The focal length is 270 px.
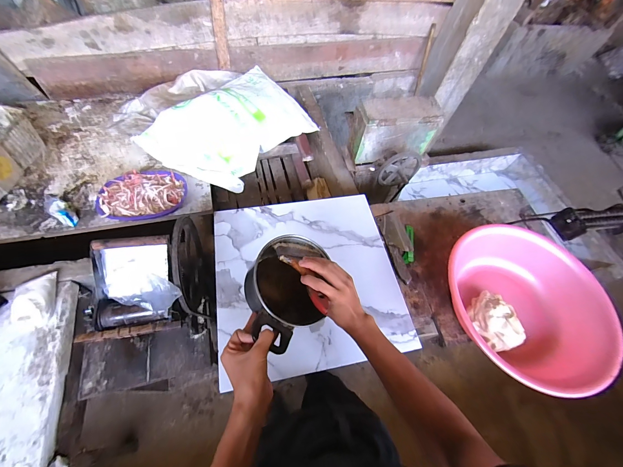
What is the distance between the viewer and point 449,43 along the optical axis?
1.66m

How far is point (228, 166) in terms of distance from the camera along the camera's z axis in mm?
1156

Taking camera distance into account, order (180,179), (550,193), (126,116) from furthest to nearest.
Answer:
(550,193) → (126,116) → (180,179)

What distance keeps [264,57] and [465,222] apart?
53.12 inches

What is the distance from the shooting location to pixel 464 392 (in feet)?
4.81

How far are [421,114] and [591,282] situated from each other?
79.0cm

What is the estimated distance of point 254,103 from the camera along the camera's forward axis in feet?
3.81

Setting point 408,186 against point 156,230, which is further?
point 408,186

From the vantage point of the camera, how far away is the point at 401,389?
16.91 inches

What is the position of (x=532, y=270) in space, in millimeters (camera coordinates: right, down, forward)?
(652, 108, 803)

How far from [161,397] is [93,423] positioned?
0.24 meters

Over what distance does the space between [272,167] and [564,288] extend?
4.218 ft

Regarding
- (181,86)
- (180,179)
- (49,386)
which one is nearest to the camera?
(49,386)

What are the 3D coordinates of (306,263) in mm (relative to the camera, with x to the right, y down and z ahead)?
(-8, 52, 471)

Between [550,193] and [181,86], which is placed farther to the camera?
[550,193]

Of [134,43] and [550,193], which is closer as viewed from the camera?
[134,43]

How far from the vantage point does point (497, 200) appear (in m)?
1.01

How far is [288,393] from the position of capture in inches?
52.55

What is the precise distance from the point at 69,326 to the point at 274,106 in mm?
1104

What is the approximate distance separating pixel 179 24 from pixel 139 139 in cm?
65.5

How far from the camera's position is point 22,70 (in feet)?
3.99

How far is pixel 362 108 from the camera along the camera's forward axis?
110.2 centimetres

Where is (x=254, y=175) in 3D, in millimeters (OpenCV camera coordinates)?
(-302, -307, 1434)
